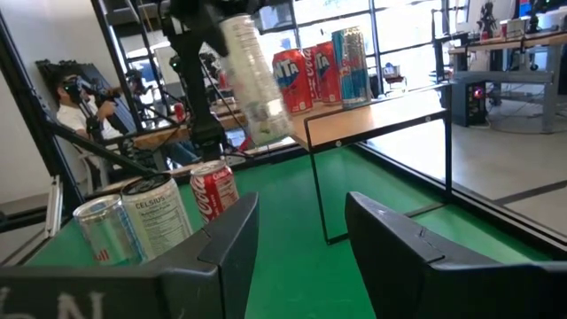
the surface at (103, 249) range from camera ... 0.39 m.
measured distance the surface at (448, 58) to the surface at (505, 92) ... 0.80 m.
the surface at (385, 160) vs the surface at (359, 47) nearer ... The surface at (359, 47).
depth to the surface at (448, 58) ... 3.70 m.
